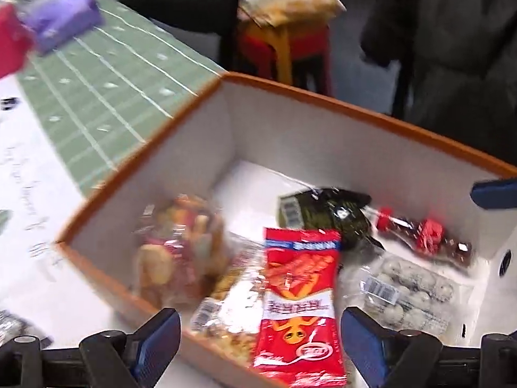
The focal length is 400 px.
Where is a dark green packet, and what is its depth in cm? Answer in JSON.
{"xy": [318, 208], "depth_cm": 36.0}
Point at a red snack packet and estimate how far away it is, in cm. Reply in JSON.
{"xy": [298, 349], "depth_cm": 25.4}
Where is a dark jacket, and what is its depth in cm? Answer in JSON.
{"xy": [496, 35], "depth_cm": 51.3}
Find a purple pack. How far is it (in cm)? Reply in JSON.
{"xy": [65, 13], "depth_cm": 64.5}
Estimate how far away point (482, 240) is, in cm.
32.1
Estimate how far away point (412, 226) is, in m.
0.344
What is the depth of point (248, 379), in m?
0.205
